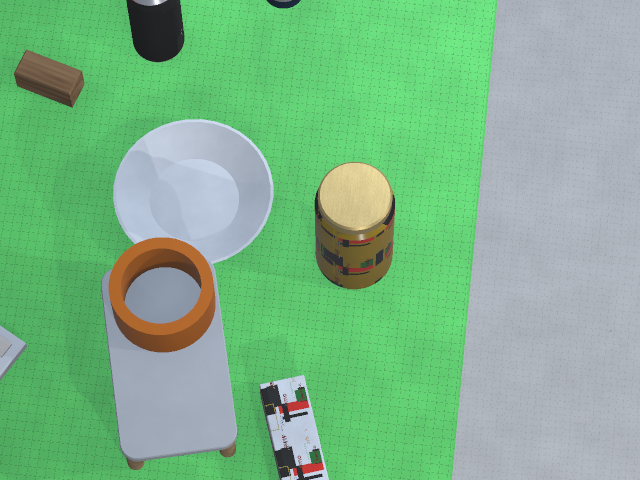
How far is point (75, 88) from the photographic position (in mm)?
2660

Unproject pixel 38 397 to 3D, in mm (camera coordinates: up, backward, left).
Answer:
(-153, -2560, 273)

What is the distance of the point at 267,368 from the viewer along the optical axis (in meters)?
2.570

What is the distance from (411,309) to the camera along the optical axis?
2.593 m

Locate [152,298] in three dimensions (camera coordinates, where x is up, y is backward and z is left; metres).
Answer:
(-0.056, -2.527, 0.161)

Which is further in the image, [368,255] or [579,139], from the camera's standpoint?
[579,139]

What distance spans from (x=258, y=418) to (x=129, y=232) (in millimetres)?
227

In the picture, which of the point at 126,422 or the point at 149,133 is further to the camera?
the point at 149,133

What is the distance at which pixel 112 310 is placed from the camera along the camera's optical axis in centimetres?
250.4

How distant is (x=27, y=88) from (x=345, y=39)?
32.9 centimetres

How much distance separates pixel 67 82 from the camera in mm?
2652

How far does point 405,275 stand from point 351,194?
163 millimetres

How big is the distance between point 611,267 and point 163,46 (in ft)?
3.332

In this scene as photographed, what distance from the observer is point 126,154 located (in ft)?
8.636

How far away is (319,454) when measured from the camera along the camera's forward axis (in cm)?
249.7

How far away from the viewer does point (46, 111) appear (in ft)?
8.782

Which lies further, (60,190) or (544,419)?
(544,419)
